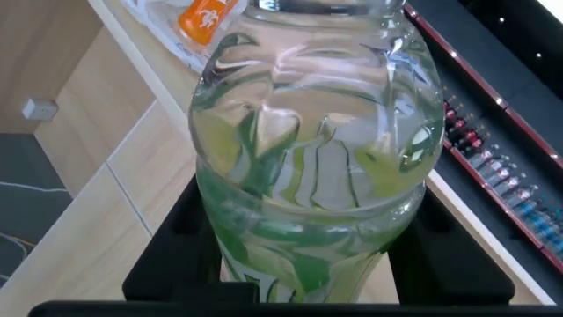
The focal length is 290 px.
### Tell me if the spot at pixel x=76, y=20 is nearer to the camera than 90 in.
Yes.

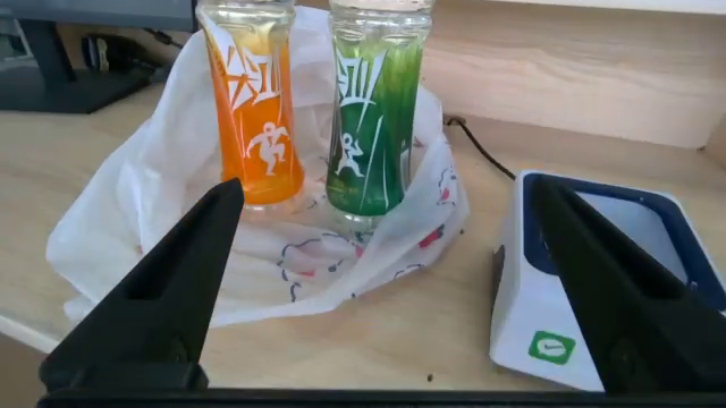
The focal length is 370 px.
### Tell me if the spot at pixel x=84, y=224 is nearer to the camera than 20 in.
Yes.

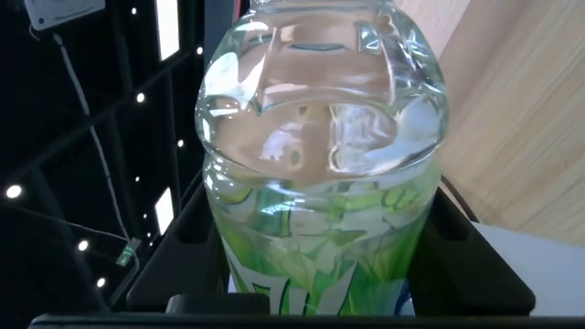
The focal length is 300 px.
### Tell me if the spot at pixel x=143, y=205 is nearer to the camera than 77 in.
No.

